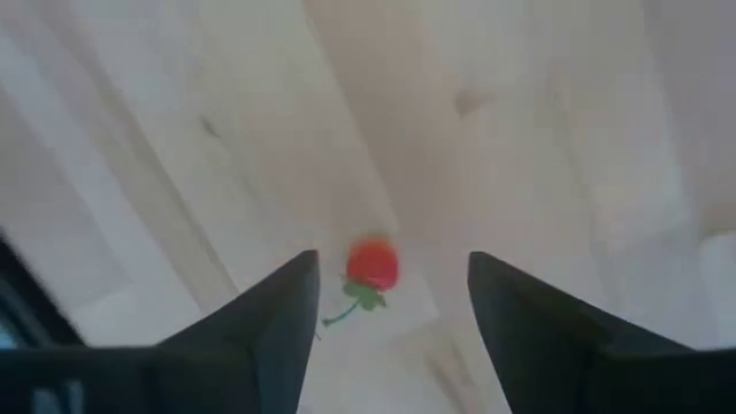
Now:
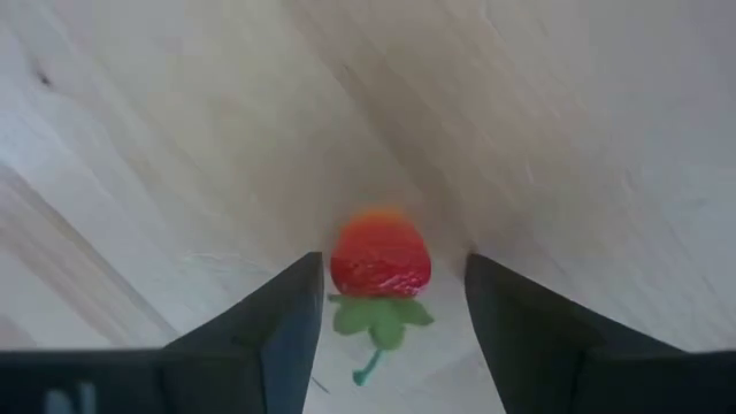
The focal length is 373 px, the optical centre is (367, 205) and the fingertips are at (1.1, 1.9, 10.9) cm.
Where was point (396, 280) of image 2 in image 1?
[377, 278]
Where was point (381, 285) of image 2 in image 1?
[369, 279]
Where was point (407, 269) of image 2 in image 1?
[384, 275]
